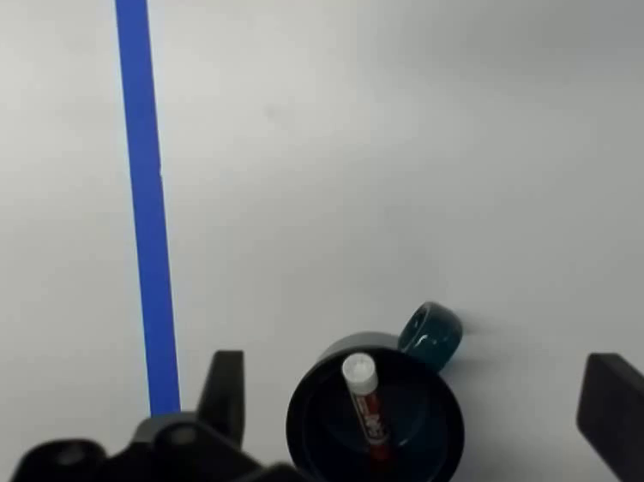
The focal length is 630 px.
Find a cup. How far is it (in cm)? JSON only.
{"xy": [424, 420], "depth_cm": 42.6}
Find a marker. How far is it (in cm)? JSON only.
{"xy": [367, 405], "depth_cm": 36.9}
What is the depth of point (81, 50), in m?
0.454
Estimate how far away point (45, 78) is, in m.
0.460
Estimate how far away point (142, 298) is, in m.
0.469
